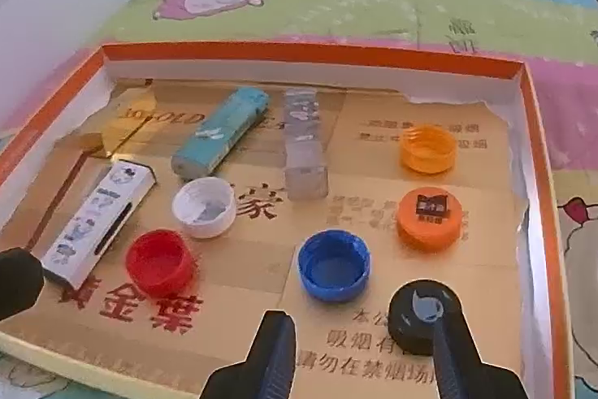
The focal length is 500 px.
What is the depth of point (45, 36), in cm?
36.7
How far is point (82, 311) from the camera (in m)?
0.203
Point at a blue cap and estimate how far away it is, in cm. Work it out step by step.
Location: (334, 261)
Opposite edges: (300, 274), (370, 257)
Size in the image = √((370 − 300)² + (274 − 257)²) = 72 px
Real size ≈ 3.1 cm
Depth = focal length × real size / size in the image = 500 × 3.1 / 72 = 21.5 cm
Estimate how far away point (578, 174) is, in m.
0.270
